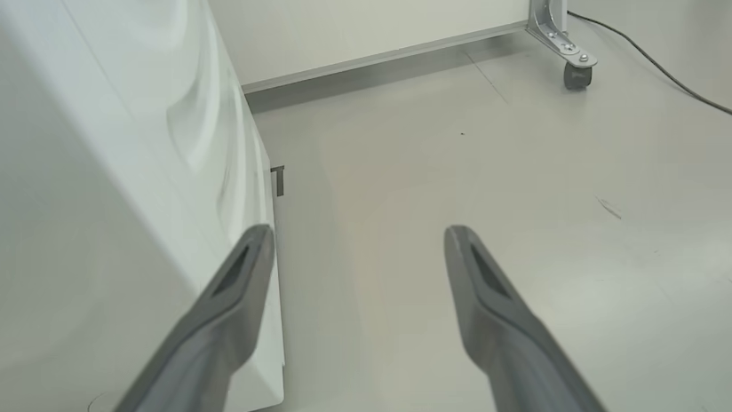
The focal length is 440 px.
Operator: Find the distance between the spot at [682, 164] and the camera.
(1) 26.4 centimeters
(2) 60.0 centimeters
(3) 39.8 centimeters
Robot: (2)
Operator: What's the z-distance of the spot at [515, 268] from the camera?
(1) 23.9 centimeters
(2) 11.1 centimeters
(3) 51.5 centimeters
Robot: (3)
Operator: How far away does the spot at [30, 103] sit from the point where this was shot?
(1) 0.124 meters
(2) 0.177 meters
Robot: (2)
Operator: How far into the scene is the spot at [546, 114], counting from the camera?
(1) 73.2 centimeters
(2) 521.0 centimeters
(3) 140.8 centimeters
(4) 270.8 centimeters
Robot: (1)
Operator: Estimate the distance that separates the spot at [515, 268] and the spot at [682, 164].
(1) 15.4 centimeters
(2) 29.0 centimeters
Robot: (2)
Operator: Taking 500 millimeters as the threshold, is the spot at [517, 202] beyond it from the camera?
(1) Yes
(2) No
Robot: (1)
